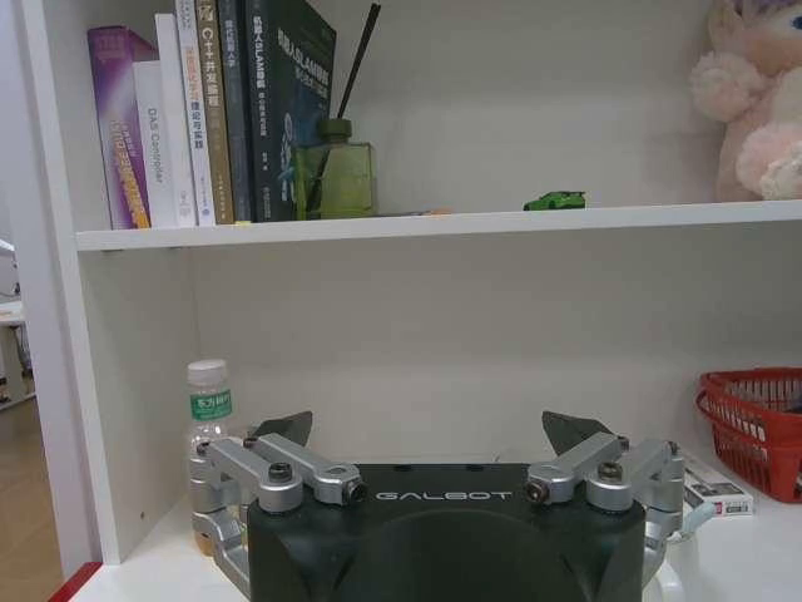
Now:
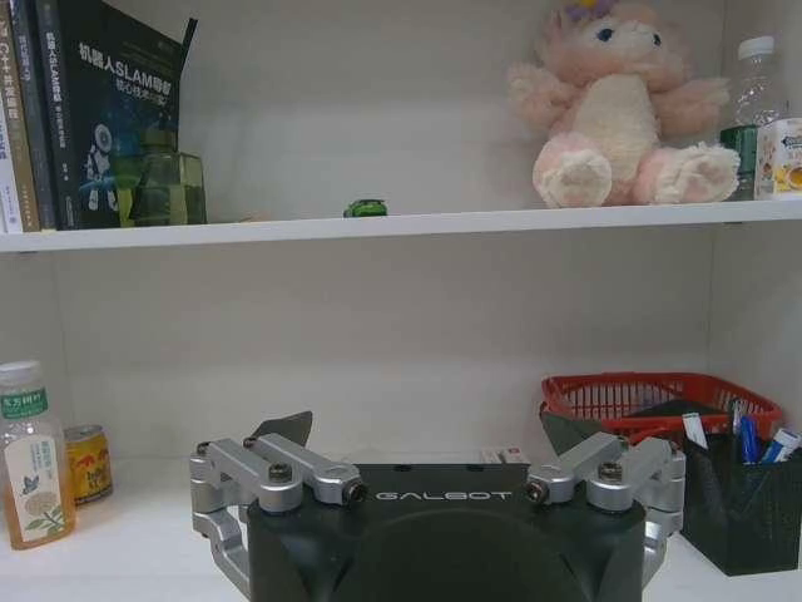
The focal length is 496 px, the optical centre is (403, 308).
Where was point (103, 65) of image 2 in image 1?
[289, 52]
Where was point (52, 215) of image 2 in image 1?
[247, 206]
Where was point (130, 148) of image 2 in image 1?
[302, 138]
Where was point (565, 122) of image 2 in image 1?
[759, 112]
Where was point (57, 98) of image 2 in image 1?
[260, 84]
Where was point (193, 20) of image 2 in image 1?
[375, 7]
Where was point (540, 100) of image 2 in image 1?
[737, 91]
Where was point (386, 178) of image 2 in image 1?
[543, 171]
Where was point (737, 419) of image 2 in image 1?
out of view
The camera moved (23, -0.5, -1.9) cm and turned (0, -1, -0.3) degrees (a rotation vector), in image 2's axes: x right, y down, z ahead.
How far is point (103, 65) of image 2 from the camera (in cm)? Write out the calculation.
Same point in image 1: (289, 52)
Lens distortion: small
Without the rotation = (289, 52) rotated by (0, 1, 0.3) degrees = (299, 52)
Parallax in x = 299 - 103 = 196 px
Pixels from centre = 299 - 403 = -104 px
Depth = (focal length * move right - pixels from centre * move ahead) / parallax = (496 * 23 - (-104) * (-1.9)) / 196 = (11408 - 197.6) / 196 = 11210.4 / 196 = 57.2 cm
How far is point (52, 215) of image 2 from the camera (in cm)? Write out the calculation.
Same point in image 1: (247, 206)
Lens distortion: small
Without the rotation = (247, 206) rotated by (0, 1, 0.3) degrees = (257, 206)
Parallax in x = 257 - 52 = 205 px
Pixels from centre = 257 - 403 = -146 px
Depth = (focal length * move right - pixels from centre * move ahead) / parallax = (496 * 23 - (-146) * (-1.9)) / 205 = (11408 - 277.4) / 205 = 11130.6 / 205 = 54.3 cm
